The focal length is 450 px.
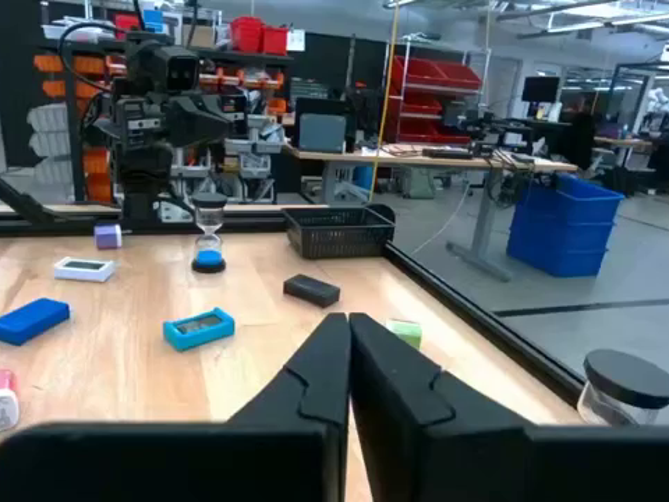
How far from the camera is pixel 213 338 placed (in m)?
0.43

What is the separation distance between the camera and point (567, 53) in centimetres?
523.6

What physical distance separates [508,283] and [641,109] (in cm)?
354.6

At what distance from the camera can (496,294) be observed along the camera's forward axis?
110.23 inches

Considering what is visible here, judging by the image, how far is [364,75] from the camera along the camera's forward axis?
5002 millimetres

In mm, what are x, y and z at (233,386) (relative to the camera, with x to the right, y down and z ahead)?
(-85, 114, 373)

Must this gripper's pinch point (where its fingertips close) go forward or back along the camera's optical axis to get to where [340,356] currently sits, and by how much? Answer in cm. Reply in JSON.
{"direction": "back", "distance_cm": 2.9}

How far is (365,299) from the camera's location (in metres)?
0.56

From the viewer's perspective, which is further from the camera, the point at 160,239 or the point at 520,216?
the point at 520,216

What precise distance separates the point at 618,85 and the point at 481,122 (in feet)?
9.47

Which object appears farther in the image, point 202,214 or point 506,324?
point 202,214

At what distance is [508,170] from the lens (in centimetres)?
280.2

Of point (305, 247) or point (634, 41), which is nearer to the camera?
point (305, 247)

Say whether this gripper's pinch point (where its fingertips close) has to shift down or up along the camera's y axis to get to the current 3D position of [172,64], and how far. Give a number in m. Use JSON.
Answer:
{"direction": "up", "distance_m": 0.246}

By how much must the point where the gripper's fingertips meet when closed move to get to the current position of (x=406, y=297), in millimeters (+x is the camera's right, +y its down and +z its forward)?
(87, 40, 472)

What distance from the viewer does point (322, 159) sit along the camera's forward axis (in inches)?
90.45

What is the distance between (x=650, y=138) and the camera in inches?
203.06

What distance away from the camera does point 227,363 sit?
0.40m

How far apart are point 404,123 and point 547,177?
2.14 metres

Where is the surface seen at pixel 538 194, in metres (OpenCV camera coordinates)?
(1.383, -0.383, 3.181)

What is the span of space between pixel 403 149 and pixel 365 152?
0.38 m

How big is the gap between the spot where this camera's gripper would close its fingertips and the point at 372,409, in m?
0.03

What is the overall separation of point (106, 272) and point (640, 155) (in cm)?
618.4

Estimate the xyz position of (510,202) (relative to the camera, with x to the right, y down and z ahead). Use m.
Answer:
(1.240, -0.339, 3.296)

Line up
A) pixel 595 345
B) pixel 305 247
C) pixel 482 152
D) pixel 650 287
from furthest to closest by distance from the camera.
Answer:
pixel 650 287
pixel 482 152
pixel 595 345
pixel 305 247

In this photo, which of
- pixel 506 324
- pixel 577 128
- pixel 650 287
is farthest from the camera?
pixel 577 128

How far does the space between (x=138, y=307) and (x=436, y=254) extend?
303.7cm
